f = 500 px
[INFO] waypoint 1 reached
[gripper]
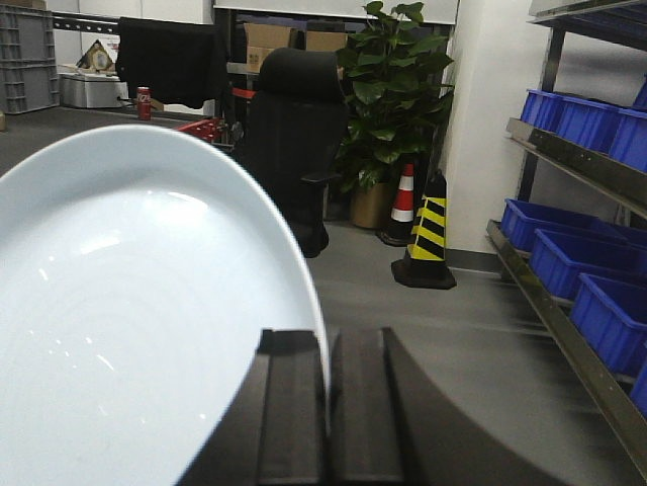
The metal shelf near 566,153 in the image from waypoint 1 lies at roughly 1.8 m from the camera.
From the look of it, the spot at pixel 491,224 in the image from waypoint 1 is 2.5 m from the camera.
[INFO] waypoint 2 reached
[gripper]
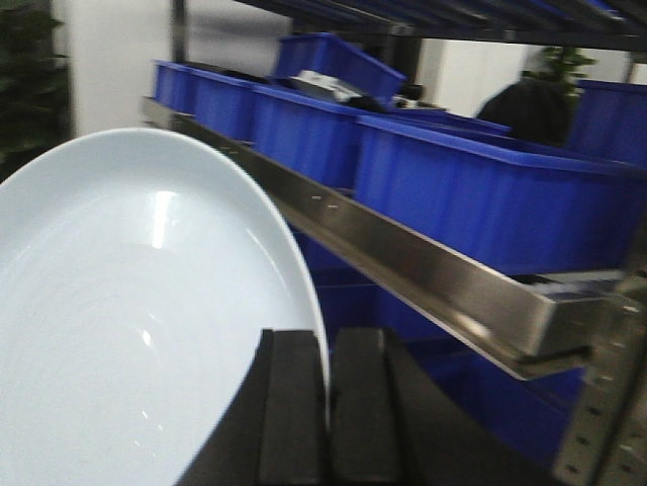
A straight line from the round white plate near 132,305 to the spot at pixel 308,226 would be 0.8 m long.
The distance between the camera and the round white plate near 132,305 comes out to 0.2 m.
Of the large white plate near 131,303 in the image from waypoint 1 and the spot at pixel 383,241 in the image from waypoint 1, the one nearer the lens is the large white plate near 131,303 in the image from waypoint 1.
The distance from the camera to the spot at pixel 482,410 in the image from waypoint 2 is 1.3 m.
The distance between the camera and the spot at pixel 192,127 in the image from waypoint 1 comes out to 2.2 m.
